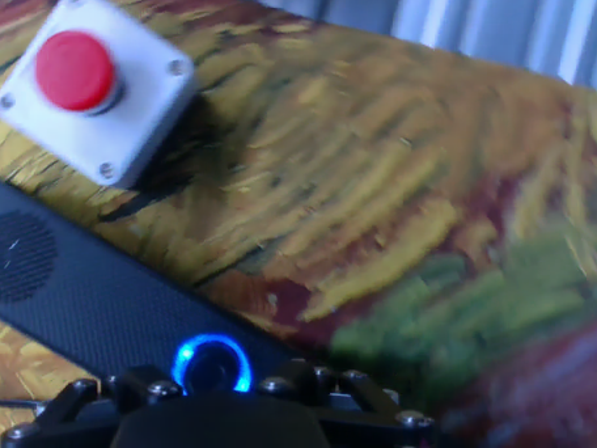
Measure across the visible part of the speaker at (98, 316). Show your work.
True size ≈ 5.6 cm
Endpoints: (72, 362), (132, 259)
Size in pixels = √((132 − 72)² + (362 − 259)²) = 119 px
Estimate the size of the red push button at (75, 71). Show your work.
True size ≈ 3.2 cm
Endpoints: (75, 32), (75, 110)
Size in pixels = 110 − 32 = 78 px
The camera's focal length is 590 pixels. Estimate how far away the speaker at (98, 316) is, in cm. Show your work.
Depth = focal length × true size / size in pixels = 590 × 5.6 / 119 = 27.8 cm
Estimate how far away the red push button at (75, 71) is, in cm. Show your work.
Depth = focal length × true size / size in pixels = 590 × 3.2 / 78 = 24.2 cm
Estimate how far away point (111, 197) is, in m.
0.341
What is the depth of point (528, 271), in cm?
32.4
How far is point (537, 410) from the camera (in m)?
0.322
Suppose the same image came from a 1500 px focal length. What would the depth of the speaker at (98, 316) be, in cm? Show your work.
Depth = focal length × true size / size in pixels = 1500 × 5.6 / 119 = 70.6 cm
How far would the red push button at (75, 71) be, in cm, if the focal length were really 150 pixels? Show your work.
Depth = focal length × true size / size in pixels = 150 × 3.2 / 78 = 6.2 cm
